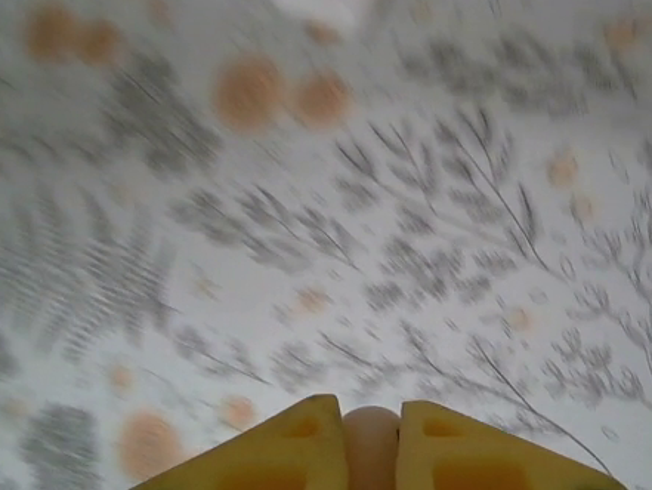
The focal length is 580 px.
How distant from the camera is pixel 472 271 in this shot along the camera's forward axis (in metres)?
0.256

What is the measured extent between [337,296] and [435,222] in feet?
0.193

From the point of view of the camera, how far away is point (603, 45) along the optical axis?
23.5 cm

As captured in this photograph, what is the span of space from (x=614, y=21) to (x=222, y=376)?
0.249m

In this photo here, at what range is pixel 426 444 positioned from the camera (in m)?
0.075

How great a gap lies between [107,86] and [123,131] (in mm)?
30

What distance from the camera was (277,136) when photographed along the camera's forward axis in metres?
0.293

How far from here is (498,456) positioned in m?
0.071

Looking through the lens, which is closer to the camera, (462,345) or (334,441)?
(334,441)

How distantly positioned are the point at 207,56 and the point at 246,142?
5.4 centimetres

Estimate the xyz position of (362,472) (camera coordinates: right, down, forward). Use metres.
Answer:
(0.005, 0.032, 0.082)

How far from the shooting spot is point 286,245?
29.0cm

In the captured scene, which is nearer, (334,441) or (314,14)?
(334,441)

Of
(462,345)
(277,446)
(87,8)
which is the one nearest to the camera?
(277,446)

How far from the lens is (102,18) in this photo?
336 mm

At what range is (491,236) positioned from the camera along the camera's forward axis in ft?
0.828

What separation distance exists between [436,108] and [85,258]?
0.214 m

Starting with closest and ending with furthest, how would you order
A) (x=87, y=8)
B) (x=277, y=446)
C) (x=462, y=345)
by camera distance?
(x=277, y=446) < (x=462, y=345) < (x=87, y=8)

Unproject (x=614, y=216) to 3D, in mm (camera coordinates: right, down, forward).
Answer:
(121, -12, 234)

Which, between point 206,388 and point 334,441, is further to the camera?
point 206,388

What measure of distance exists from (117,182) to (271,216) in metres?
0.099

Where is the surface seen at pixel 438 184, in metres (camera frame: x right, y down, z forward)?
(0.052, -0.028, 0.262)

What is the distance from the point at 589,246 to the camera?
0.778ft
